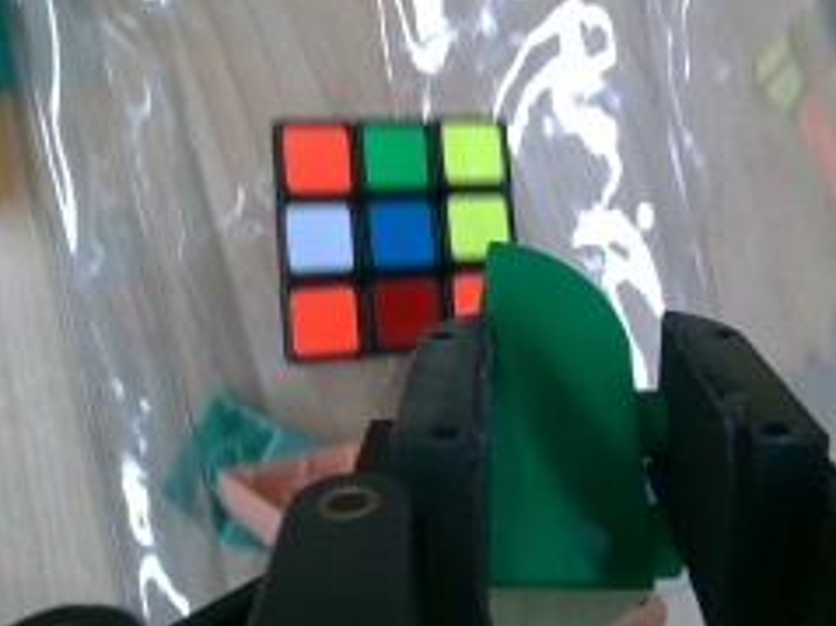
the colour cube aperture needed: 5.3 centimetres
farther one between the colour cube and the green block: The colour cube
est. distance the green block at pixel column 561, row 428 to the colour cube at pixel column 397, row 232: 9.5 centimetres
